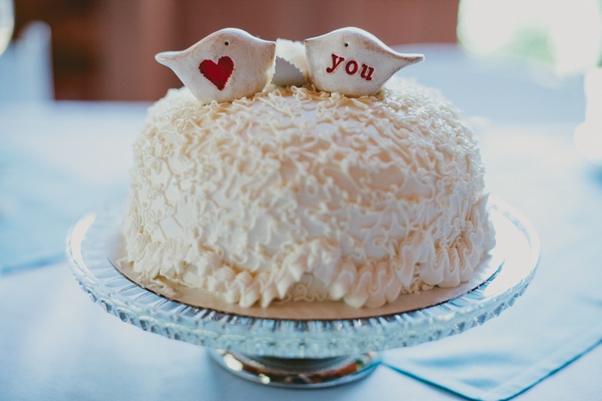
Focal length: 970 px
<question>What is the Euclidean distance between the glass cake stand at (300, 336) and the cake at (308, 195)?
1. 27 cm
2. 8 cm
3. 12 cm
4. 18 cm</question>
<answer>2</answer>
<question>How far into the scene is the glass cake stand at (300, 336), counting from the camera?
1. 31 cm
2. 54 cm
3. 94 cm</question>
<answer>2</answer>
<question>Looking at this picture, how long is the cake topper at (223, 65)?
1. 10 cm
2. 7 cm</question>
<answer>2</answer>
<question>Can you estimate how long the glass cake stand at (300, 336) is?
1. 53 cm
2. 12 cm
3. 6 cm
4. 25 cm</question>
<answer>4</answer>
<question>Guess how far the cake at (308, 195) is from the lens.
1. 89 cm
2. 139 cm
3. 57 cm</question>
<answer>3</answer>
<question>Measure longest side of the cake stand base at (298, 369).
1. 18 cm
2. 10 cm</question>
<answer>2</answer>
